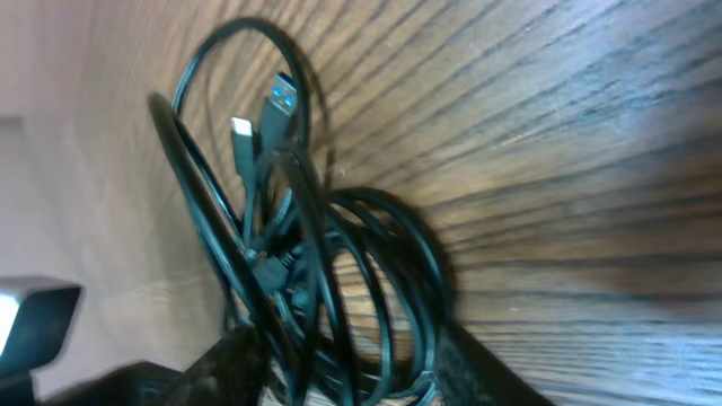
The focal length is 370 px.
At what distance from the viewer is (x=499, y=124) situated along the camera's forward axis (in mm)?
100

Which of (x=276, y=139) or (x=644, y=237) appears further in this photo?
(x=276, y=139)

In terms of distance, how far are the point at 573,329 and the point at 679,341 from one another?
0.022 m

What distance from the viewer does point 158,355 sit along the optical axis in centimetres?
45.4

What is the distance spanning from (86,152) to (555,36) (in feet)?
1.605

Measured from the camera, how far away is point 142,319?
0.456 metres

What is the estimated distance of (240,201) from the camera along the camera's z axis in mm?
204

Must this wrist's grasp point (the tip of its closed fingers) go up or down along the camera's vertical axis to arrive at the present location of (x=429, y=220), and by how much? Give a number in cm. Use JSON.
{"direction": "up", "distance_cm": 2.8}

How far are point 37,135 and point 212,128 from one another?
613 mm

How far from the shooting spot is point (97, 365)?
2.447ft

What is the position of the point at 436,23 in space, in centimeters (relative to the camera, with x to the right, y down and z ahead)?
(2.2, -5.1, 10.4)

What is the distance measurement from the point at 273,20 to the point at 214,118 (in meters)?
0.073

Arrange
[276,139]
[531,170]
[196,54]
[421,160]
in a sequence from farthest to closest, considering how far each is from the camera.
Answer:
1. [196,54]
2. [276,139]
3. [421,160]
4. [531,170]

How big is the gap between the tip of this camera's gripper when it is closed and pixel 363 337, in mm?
75

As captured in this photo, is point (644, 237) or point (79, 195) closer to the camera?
point (644, 237)

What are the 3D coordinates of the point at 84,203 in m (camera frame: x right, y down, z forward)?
(-0.384, 0.003, 0.509)

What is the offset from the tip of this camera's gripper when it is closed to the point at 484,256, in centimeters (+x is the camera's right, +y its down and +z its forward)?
(4.0, -1.8, 1.9)

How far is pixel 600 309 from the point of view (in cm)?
9.6

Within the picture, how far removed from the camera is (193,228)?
0.261m

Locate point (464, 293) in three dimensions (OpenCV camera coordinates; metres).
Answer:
(0.036, 0.031, 0.123)

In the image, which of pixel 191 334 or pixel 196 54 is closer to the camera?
pixel 196 54

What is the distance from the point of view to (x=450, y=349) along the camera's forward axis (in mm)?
81

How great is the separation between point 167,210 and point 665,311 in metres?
0.300

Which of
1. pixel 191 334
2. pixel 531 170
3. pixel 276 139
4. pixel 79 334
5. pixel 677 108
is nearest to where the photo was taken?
pixel 677 108

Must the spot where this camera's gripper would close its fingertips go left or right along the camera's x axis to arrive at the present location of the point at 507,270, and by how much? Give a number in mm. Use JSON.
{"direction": "right", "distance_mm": 45}

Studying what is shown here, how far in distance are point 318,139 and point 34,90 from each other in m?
0.597

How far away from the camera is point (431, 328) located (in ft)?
0.387
